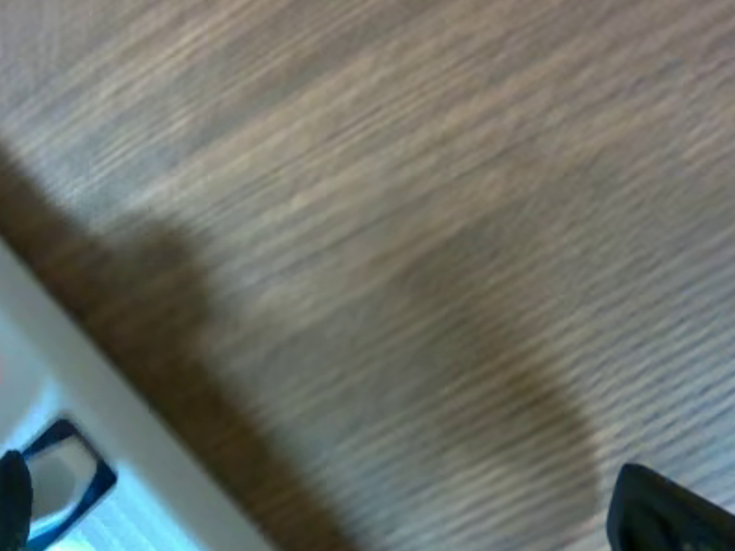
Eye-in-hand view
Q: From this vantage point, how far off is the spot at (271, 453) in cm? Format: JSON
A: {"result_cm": 11.4}
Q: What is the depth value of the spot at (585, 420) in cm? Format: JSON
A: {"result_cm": 10.6}
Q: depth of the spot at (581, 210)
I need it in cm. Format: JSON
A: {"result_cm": 10.5}
